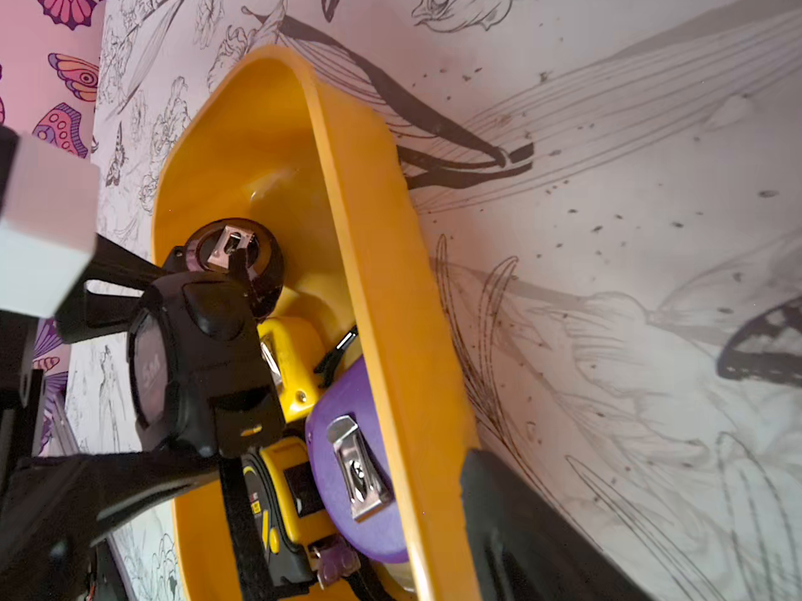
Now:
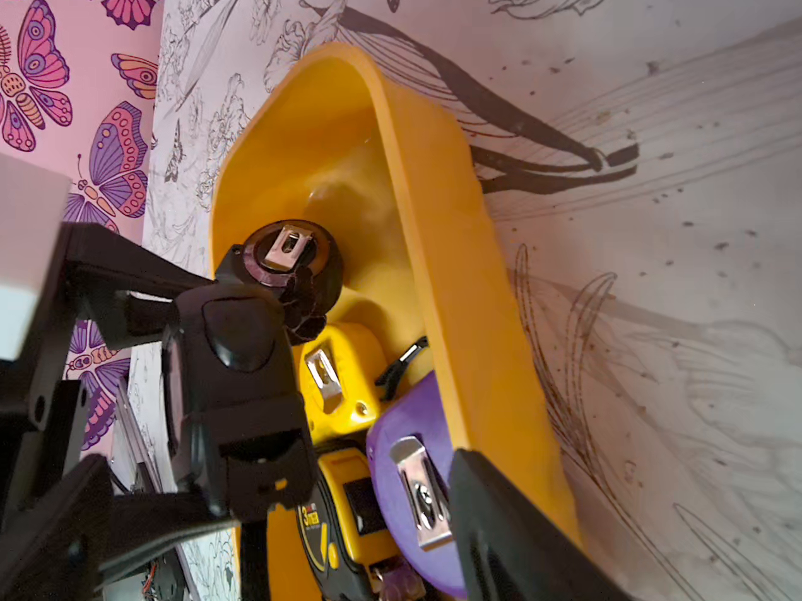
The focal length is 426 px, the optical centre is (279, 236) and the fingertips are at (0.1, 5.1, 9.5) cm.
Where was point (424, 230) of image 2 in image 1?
[355, 224]
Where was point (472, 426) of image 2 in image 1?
[397, 401]
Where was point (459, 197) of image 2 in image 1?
[387, 193]
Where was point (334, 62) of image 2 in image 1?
[272, 63]
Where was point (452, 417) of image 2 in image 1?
[379, 394]
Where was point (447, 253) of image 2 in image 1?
[372, 239]
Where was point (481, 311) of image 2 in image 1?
[404, 292]
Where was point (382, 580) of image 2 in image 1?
[320, 557]
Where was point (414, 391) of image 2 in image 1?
[347, 375]
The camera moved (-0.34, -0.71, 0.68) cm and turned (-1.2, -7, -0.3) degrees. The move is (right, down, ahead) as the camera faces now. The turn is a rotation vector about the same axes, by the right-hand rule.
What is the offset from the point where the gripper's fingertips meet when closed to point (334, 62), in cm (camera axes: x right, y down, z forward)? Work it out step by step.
Same point in image 1: (272, 63)
Lens distortion: small
Corrected for the turn = (272, 63) rotated by (1.2, 7, 0.3) degrees = (325, 52)
Shift in y = 52 - 62 = -10 px
Pixels from centre = 52 - 236 = -184 px
Depth = (focal length * move down - pixels from centre * move ahead) / shift = (426 * (-0.71) - (-184) * 0.68) / (-10) = (-302.46 - (-125.12)) / (-10) = -177.34 / (-10) = 17.7 cm
Right of the camera: about 2.3 cm
Down from the camera: about -6.8 cm
From the fingertips = (right, down, depth) - fingertips = (2.3, -6.8, 17.7) - (0.1, 5.1, 9.5) = (2.2, -11.9, 8.2) cm
Is that point where the fingertips would close? no
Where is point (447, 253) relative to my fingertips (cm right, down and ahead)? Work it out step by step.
Same point in image 1: (372, 239)
Lens distortion: small
Corrected for the turn = (372, 239) rotated by (1.2, 7, 0.3) degrees = (428, 231)
Shift in y = 231 - 253 = -22 px
Pixels from centre = 231 - 236 = -5 px
Depth = (focal length * move down - pixels from centre * move ahead) / shift = (426 * (-0.71) - (-5) * 0.68) / (-22) = (-302.46 - (-3.4)) / (-22) = -299.06 / (-22) = 13.6 cm
Right of the camera = (x - centre x) * depth / focal length = (447 - 279) * 13.6 / 426 = 5.4 cm
Down from the camera = (y - centre y) * depth / focal length = (253 - 236) * 13.6 / 426 = 0.5 cm
From the fingertips = (right, down, depth) - fingertips = (5.4, 0.5, 13.6) - (0.1, 5.1, 9.5) = (5.3, -4.6, 4.1) cm
Is that point where the fingertips would close? no
